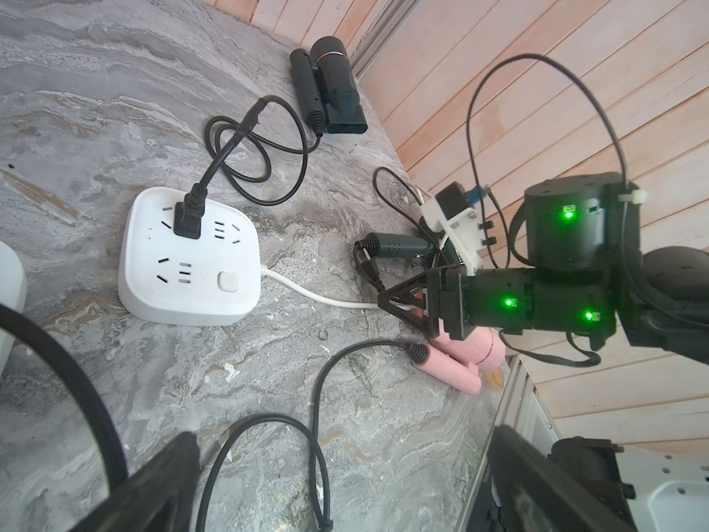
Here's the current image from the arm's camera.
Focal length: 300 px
<question>Determine if the white power strip near (188,281) is positioned left of the end effector.
[A] Yes
[B] No</question>
<answer>[A]</answer>
<question>What's the distance to the white power strip near (188,281) from the camera position?
[A] 5.6 cm
[B] 21.5 cm
[C] 11.0 cm</question>
<answer>[B]</answer>
